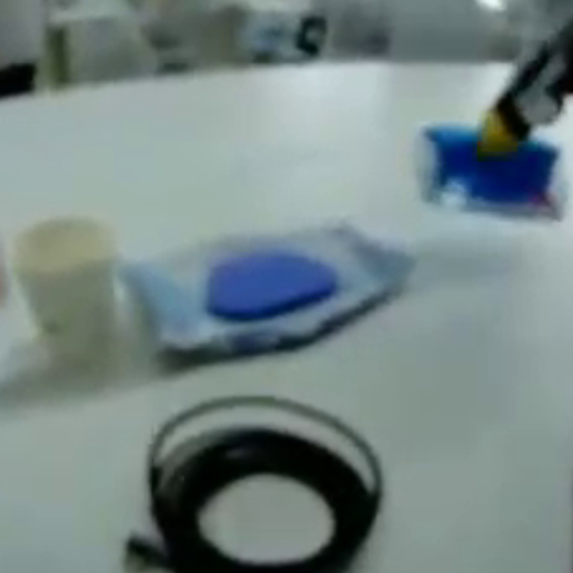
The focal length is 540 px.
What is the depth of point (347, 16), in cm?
233.2
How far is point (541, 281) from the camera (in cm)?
44.4
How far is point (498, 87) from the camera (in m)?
1.308
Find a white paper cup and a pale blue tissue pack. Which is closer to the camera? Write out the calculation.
White paper cup: at (64, 263), depth ≈ 30.7 cm
Pale blue tissue pack: at (372, 273), depth ≈ 43.3 cm
Depths: 30.7 < 43.3
Closer to the camera: white paper cup
